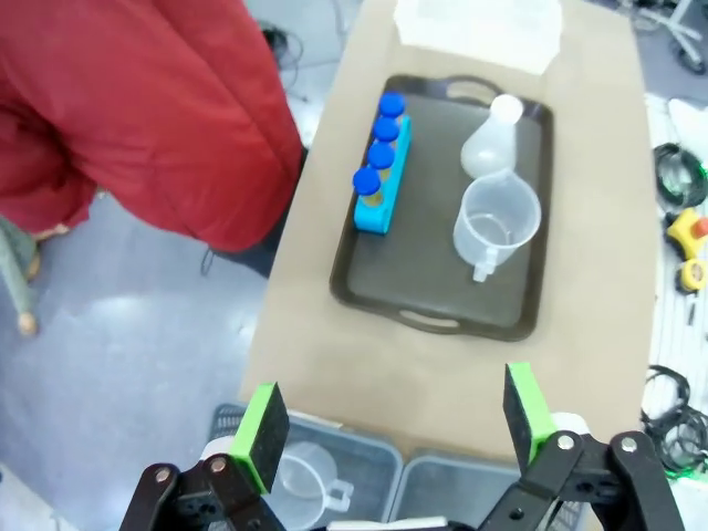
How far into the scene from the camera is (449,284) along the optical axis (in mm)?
552

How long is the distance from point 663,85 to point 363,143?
79.50 inches

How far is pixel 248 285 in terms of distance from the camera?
1614mm

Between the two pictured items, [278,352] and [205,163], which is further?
[278,352]

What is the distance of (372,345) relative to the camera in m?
0.548

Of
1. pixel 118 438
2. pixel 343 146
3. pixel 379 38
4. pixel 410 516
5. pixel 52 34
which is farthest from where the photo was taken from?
pixel 118 438

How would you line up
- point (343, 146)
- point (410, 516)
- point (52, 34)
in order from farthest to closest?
point (343, 146) > point (410, 516) > point (52, 34)

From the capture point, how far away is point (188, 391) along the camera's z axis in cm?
151.8

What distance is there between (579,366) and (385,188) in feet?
1.234

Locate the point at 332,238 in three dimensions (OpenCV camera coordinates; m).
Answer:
(-0.035, -0.050, 0.591)

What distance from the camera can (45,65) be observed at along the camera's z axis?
0.268 metres

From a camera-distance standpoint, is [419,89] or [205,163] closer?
[205,163]

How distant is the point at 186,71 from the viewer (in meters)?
0.404

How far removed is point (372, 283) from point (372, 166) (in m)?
0.166

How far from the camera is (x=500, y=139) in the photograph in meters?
0.490

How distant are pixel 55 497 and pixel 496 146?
8.046ft

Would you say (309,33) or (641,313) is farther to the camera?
(309,33)

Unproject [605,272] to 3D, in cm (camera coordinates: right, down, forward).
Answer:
(38.0, 0.1, 53.2)

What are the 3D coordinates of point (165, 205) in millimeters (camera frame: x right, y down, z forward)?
(-277, -97, 532)

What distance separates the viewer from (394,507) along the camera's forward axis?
376 mm

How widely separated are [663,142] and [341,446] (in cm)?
92.3

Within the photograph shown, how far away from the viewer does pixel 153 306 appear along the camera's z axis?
1.632 meters

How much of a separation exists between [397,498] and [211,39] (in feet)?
1.908
